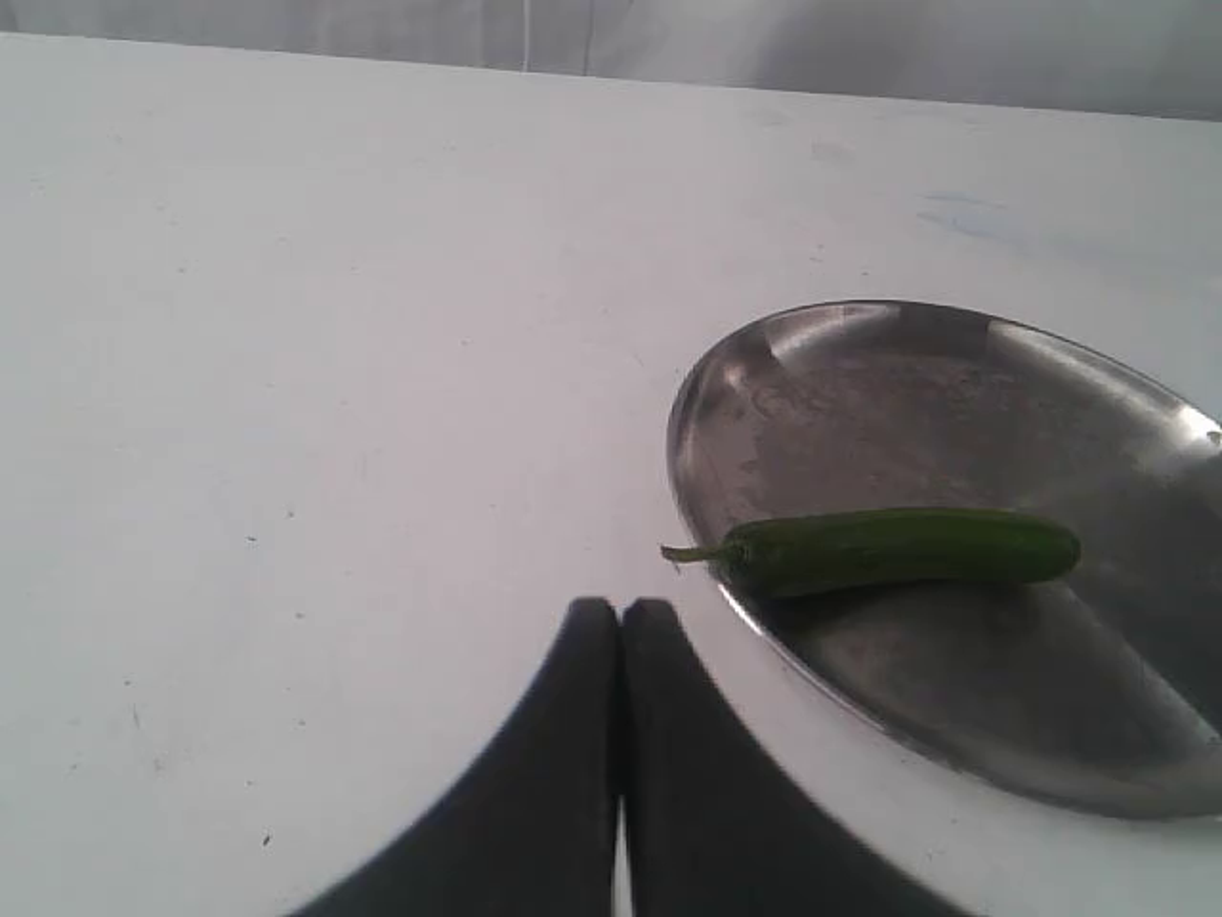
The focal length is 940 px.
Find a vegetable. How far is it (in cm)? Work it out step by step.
Location: (898, 551)
Edge pixels: (679, 563), (1075, 538)
Span in the image = √((1075 − 679)² + (563 − 538)²) = 397 px
True span ≈ 13.3 cm
Distance from the camera = focal length × true span ÷ span in the image = 940 × 13.3 ÷ 397 = 31.5 cm
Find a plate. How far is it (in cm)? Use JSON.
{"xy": [1146, 744], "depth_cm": 27.7}
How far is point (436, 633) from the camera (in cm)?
27.1
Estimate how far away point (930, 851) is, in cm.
23.9
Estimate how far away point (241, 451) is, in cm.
31.9
